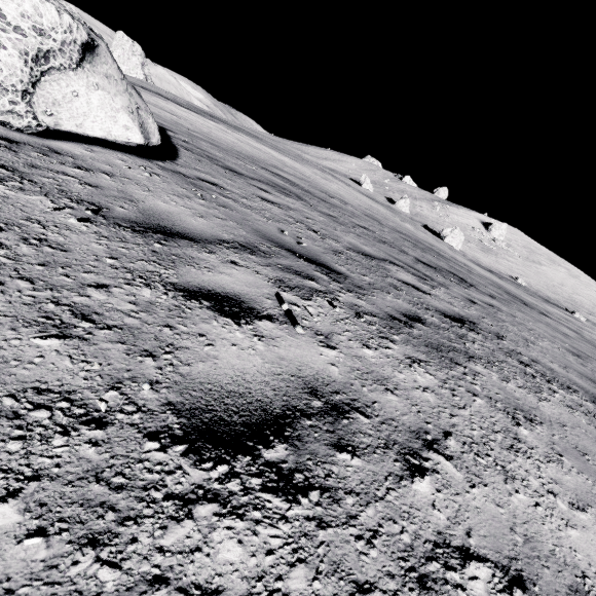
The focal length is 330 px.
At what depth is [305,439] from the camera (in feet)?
4.83

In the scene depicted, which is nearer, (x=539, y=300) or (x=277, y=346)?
(x=277, y=346)

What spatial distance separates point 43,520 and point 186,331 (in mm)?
1037

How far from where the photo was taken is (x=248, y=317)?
222cm

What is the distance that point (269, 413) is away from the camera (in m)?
1.53

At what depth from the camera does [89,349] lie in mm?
1472

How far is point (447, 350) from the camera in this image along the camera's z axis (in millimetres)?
3154

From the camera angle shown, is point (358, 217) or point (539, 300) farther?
point (539, 300)

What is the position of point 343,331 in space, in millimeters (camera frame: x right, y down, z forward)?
(362, 264, 2564)

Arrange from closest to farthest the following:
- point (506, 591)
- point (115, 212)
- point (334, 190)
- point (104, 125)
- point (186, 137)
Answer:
point (506, 591), point (115, 212), point (104, 125), point (186, 137), point (334, 190)

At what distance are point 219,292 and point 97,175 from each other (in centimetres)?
237

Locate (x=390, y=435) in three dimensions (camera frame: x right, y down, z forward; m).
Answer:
(0.49, 0.73, 1.71)

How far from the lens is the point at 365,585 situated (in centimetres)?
103

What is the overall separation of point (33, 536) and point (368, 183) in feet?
193

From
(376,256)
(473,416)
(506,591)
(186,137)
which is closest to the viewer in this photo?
(506,591)

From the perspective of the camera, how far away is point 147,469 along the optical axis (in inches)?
43.6

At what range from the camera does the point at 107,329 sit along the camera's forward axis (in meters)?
1.63

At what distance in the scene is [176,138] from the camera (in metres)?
8.81

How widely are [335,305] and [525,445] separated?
1700 mm

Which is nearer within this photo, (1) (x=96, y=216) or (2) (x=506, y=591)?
(2) (x=506, y=591)

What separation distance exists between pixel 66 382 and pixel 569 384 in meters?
5.50

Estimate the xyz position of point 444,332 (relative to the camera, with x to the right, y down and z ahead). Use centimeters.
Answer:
(169, 40, 373)

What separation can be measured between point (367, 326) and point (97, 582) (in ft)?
7.64
